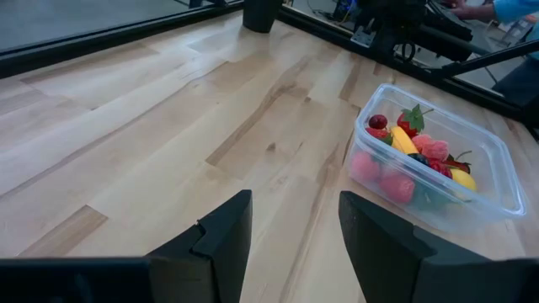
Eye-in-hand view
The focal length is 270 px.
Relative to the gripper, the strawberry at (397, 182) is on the right.
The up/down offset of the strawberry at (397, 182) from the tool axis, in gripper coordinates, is 5.8 cm down.
